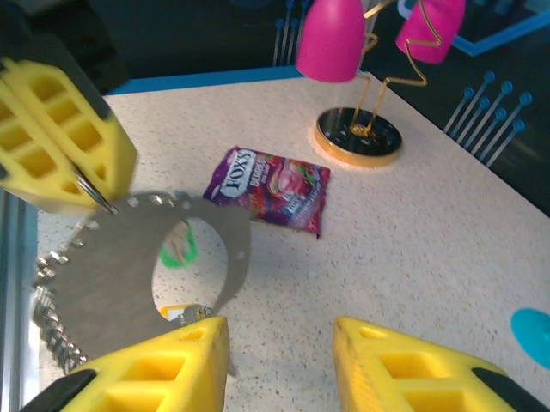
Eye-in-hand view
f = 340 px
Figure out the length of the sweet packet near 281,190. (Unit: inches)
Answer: about 6.3 in
